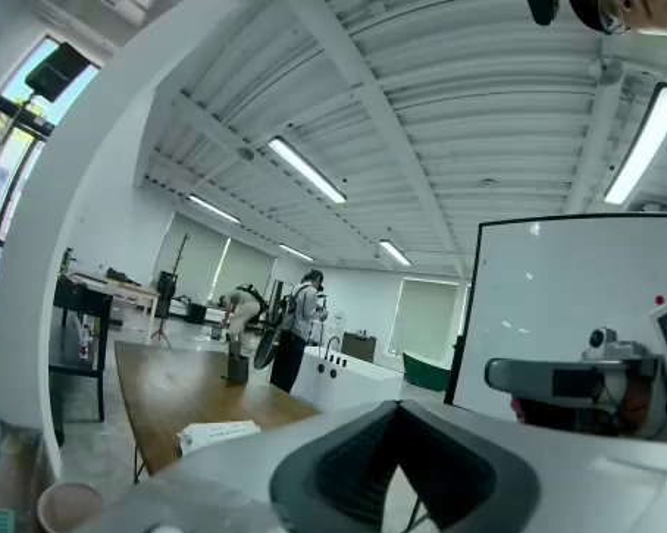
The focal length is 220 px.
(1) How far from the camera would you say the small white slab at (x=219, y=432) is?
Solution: 0.42 metres
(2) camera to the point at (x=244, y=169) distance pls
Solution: 3.50 metres
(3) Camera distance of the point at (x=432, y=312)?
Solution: 4.27 metres
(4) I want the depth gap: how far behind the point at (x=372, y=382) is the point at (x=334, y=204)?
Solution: 1.57 metres
